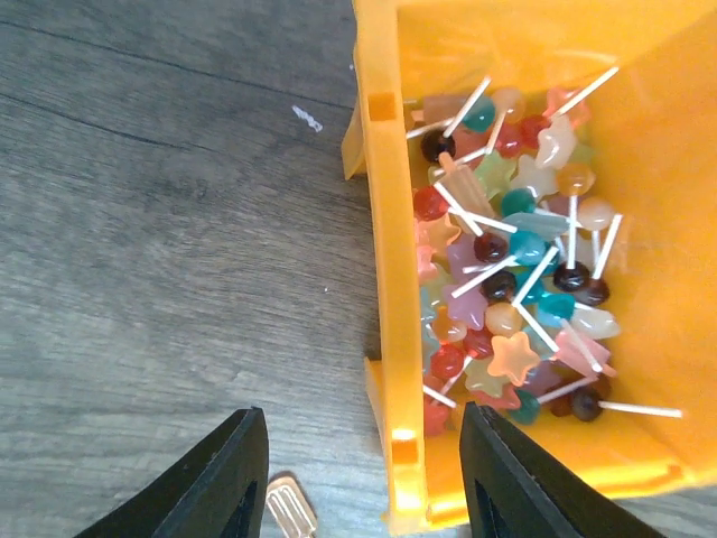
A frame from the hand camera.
How far is point (182,337) from where the picture was taken?

Point (182,337) sits 7.2 in from the camera.

Which one is deeper in the image, point (396,275) or point (602,409)?

Between point (602,409) and point (396,275), the one lying at greater depth is point (602,409).

What's the depth of the loose candy near (289,504) in this frame?

From the viewpoint of this photo, the loose candy near (289,504) is 7.5 in away.

I want to know how far point (508,124) is from the camera.

The camera is separated from point (508,124) by 7.1 in.

